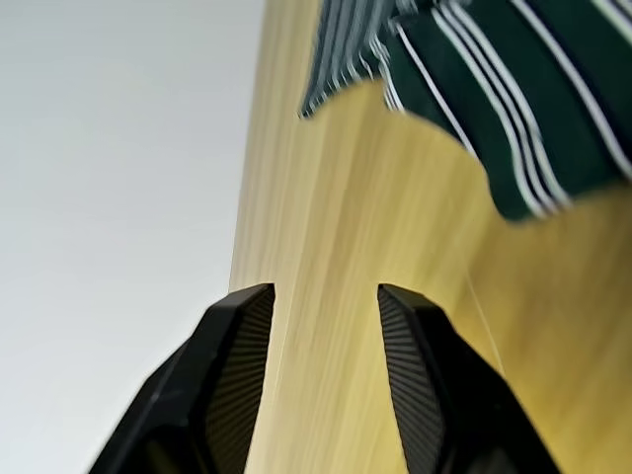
<question>Depth to the spot at (90, 330), please.</question>
<answer>65.1 centimeters.</answer>
<question>how far apart the T-shirt near (523, 110) and the spot at (568, 81)</question>
<answer>1.7 centimeters.</answer>
<question>how far is it the spot at (90, 330) to the spot at (59, 355)</question>
<answer>8.2 centimeters.</answer>
